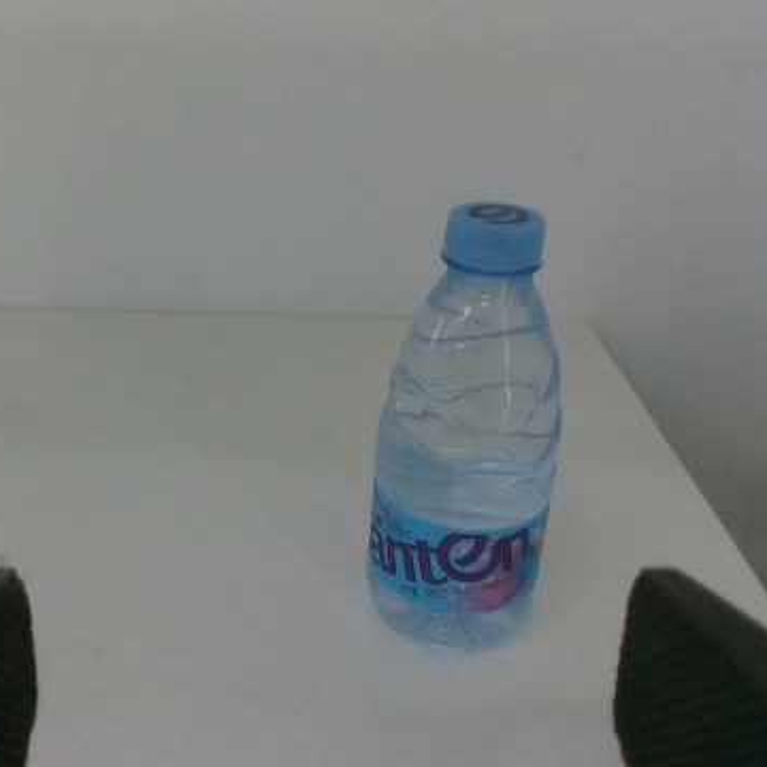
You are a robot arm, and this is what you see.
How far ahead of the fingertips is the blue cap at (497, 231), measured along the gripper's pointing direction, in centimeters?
20.2cm along the approach axis.
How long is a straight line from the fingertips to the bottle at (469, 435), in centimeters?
It's 22.0cm.
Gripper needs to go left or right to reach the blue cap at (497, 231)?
Right for the blue cap at (497, 231).
